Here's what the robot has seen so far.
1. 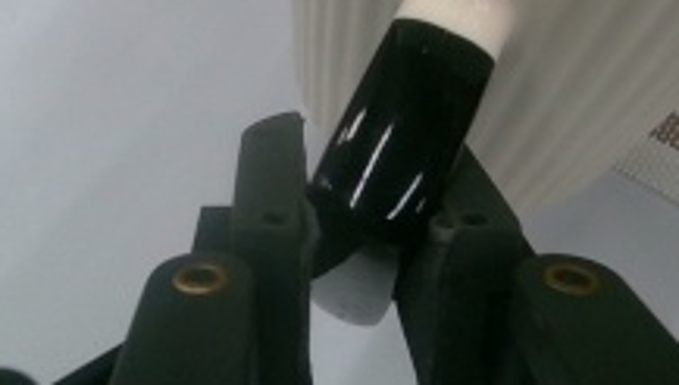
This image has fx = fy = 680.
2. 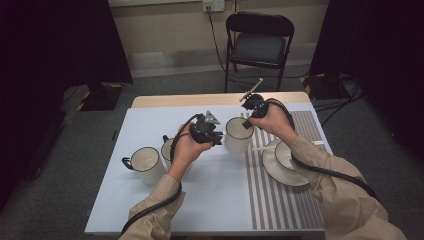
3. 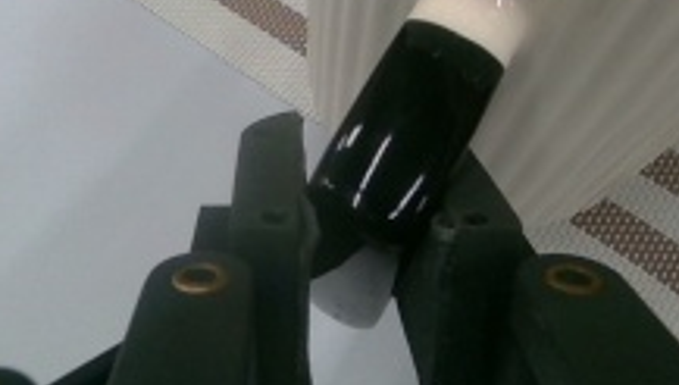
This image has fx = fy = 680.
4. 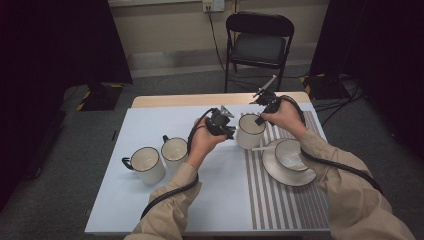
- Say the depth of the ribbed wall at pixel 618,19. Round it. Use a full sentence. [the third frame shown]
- From the lens, the ribbed wall at pixel 618,19 is about 7 centimetres away.
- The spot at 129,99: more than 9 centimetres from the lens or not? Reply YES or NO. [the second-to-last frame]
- YES
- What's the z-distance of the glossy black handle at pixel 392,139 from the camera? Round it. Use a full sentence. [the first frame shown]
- The distance between the lens and the glossy black handle at pixel 392,139 is 7 centimetres.
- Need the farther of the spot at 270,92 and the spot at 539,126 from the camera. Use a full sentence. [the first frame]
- Between the spot at 270,92 and the spot at 539,126, the greater distance from the camera belongs to the spot at 270,92.
